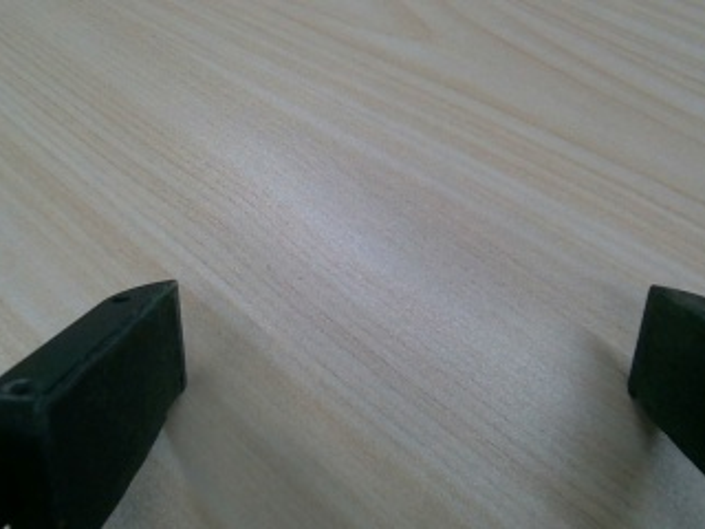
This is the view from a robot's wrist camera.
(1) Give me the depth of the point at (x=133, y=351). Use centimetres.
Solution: About 6.6 centimetres.
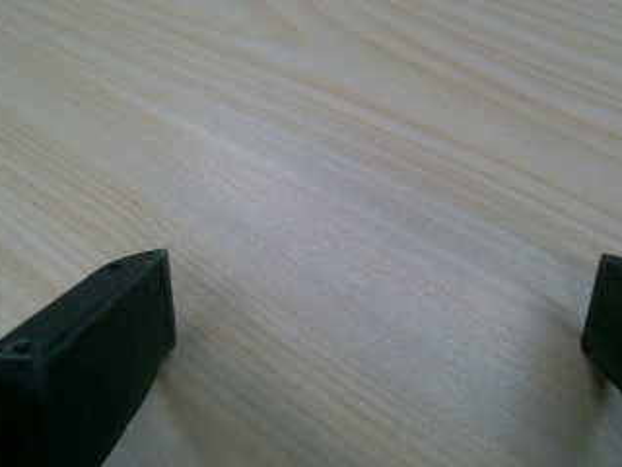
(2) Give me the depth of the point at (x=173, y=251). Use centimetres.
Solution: About 11.0 centimetres.
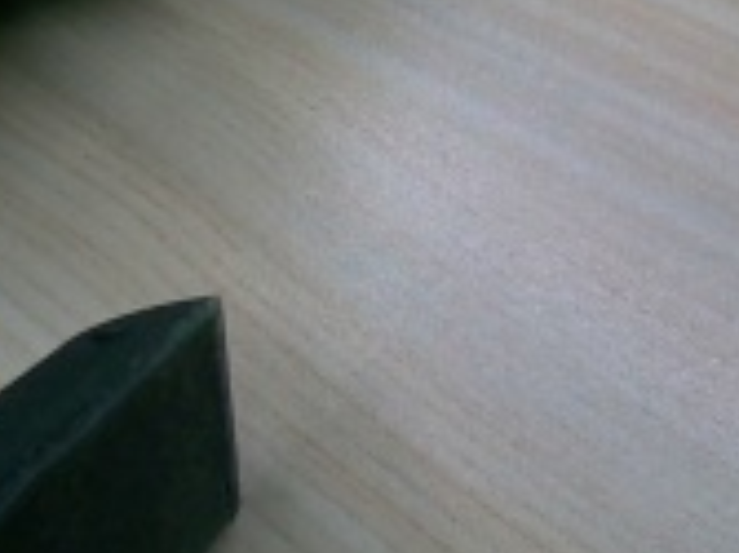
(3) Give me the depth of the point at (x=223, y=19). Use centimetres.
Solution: About 13.5 centimetres.
